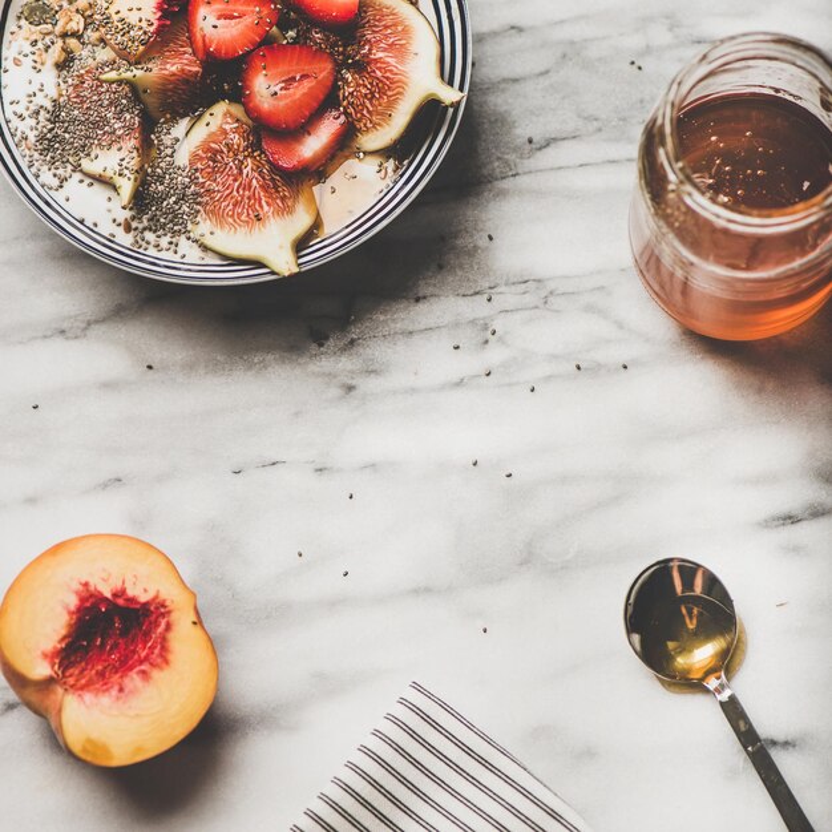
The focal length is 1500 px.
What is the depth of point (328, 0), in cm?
45.7
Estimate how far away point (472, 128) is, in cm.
48.5
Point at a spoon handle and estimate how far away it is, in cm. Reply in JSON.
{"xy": [759, 756], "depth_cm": 45.3}
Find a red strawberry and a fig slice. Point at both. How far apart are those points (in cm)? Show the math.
Red strawberry: pixel (286, 84), depth ≈ 45.4 cm
Fig slice: pixel (245, 192), depth ≈ 46.8 cm
Difference across the image ≈ 3.4 cm
Depth difference = 46.8 - 45.4 = 1.4 cm
Total distance = √(difference across the image² + depth difference²) = √(3.4² + 1.4²) = 3.7 cm
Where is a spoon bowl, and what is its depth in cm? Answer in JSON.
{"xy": [681, 621], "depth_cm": 45.9}
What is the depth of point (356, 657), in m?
0.473
